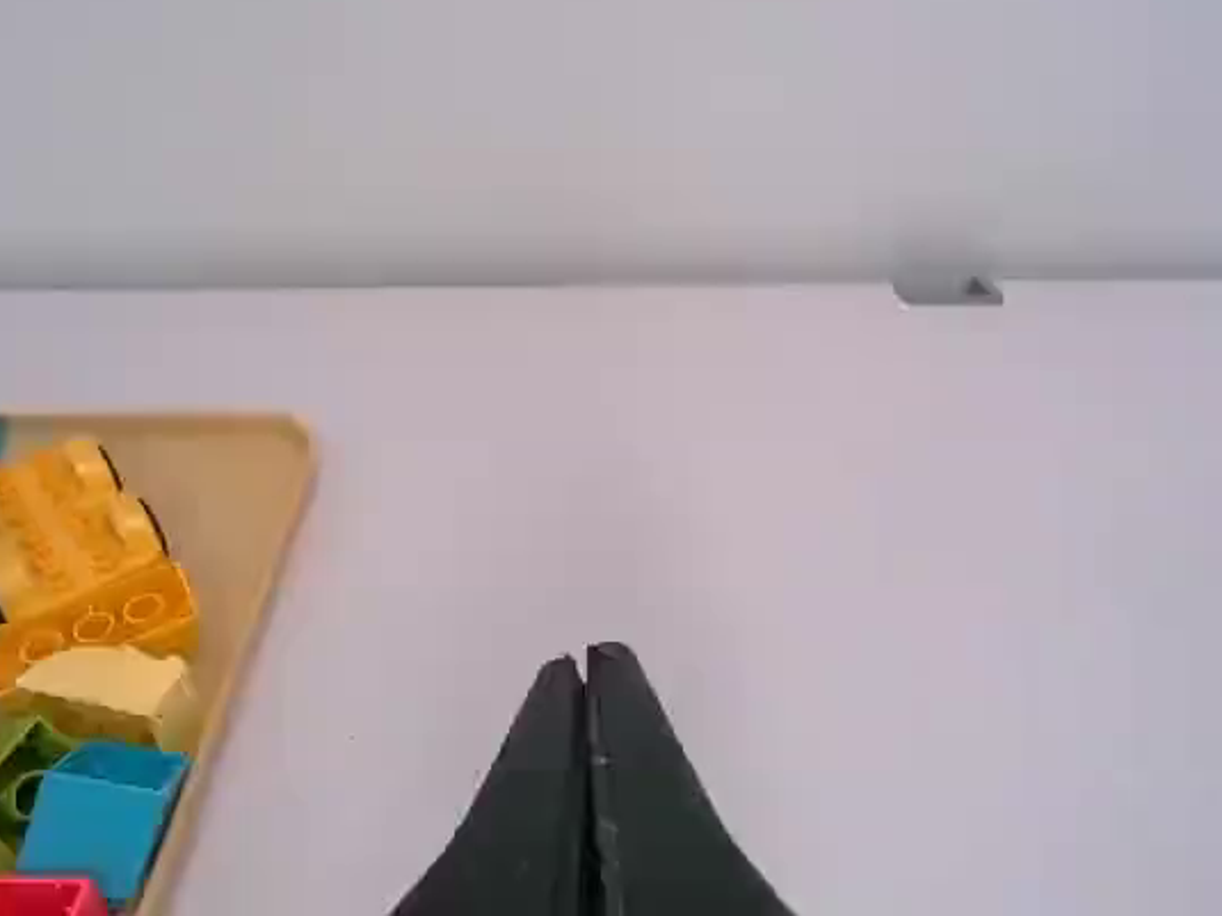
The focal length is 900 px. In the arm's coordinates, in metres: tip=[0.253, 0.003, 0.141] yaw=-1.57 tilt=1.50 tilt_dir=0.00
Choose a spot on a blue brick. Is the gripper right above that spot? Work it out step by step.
Blue brick: pixel (101, 823)
Going straight down, the gripper lands: below the picture
Error right in the picture ≈ -0.132 m
Error up in the picture ≈ 0.081 m
Picture right, in the arm's axes = (cos(yaw), sin(yaw)) = (cos(-1.57), sin(-1.57)) = (0.001, -1.000)
Picture up, in the arm's axes = (-sin(yaw), cos(yaw)) = (1.000, 0.001)
Move = error right · picture right + error up · picture up = -0.132 · (0.001, -1.000) + 0.081 · (1.000, 0.001) = (0.081, 0.132) m
New position = tip + move = (0.253, 0.003) + (0.081, 0.132) = (0.334, 0.135) m
Length of the move = √(0.081² + 0.132²) = 0.155 m
Lined up (within 0.02 m)? 0.155 ≥ 0.02, so no
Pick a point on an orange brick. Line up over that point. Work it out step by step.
Orange brick: pixel (126, 608)
Going straight down, the gripper lands: below the picture
Error right in the picture ≈ -0.161 m
Error up in the picture ≈ 0.161 m
Picture right, in the arm's axes = (cos(yaw), sin(yaw)) = (cos(-1.57), sin(-1.57)) = (0.001, -1.000)
Picture up, in the arm's axes = (-sin(yaw), cos(yaw)) = (1.000, 0.001)
Move = error right · picture right + error up · picture up = -0.161 · (0.001, -1.000) + 0.161 · (1.000, 0.001) = (0.161, 0.161) m
New position = tip + move = (0.253, 0.003) + (0.161, 0.161) = (0.414, 0.164) m
Length of the move = √(0.161² + 0.161²) = 0.228 m
Lined up to begin with (within 0.02 m)? 0.228 ≥ 0.02, so no
